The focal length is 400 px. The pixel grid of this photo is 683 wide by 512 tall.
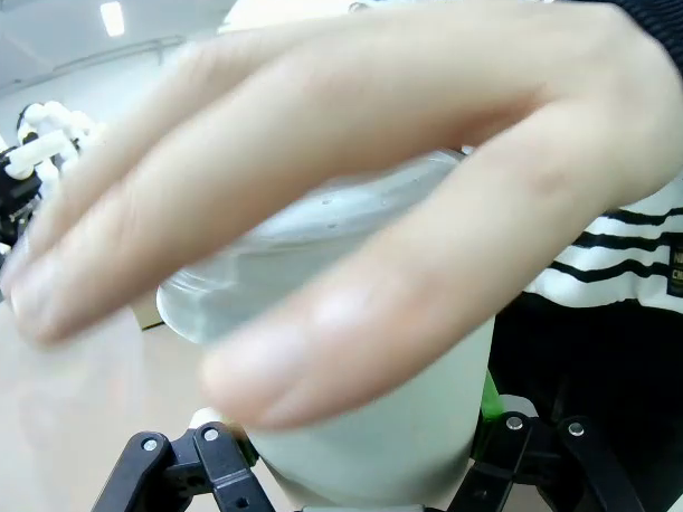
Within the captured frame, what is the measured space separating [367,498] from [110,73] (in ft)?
22.319

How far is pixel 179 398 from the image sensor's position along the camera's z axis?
1.093 ft

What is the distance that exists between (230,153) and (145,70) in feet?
22.121

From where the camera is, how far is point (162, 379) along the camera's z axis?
364 millimetres

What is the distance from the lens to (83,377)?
376 mm

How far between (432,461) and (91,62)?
6.895 meters

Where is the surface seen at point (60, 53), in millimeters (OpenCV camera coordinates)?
(-3588, -2624, 3876)

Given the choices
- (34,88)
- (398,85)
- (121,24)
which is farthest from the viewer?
(34,88)

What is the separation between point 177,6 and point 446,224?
4963mm

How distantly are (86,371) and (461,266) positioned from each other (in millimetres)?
469

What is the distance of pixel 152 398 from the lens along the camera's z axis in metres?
0.335

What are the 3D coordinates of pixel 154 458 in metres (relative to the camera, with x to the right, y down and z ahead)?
(-0.046, 0.050, 0.085)

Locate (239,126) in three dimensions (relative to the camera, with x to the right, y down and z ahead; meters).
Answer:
(-0.015, -0.020, 0.059)

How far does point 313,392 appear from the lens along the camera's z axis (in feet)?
0.170

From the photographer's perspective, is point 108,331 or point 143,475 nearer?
point 143,475

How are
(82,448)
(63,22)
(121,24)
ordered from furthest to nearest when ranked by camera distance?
1. (121,24)
2. (63,22)
3. (82,448)

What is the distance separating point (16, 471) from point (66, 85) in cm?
666.4

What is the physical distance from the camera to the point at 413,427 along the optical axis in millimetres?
84

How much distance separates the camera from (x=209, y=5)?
4.007 meters

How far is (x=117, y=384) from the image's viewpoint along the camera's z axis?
360mm

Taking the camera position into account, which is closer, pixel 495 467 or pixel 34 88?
pixel 495 467

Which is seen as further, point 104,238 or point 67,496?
point 67,496

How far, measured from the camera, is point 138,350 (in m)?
0.422
